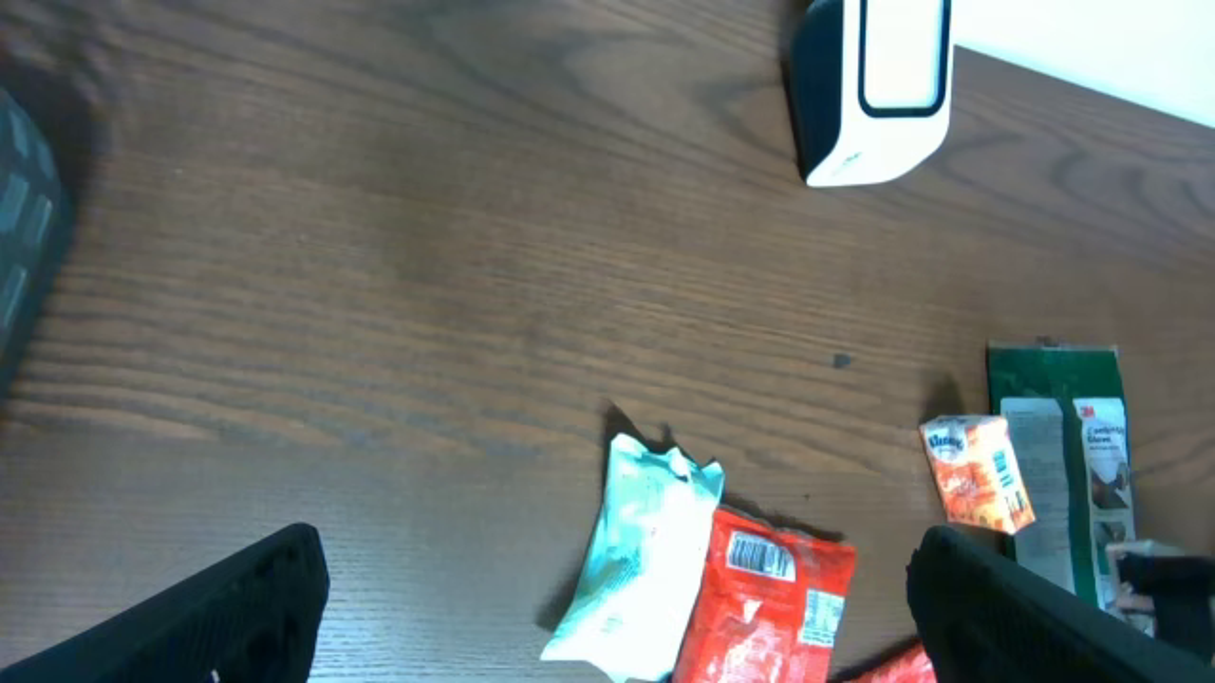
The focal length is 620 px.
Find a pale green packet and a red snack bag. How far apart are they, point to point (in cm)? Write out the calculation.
Pale green packet: at (621, 627), depth ≈ 33.7 cm
Red snack bag: at (779, 572), depth ≈ 36.5 cm
Offset across the image ≈ 9.6 cm
Depth offset = 36.5 − 33.7 = 2.8 cm
Total distance = √(offset across the image² + depth offset²) = √(9.6² + 2.8²) = 10.0 cm
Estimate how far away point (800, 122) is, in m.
0.438
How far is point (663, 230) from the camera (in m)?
0.403
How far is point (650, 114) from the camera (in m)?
0.411
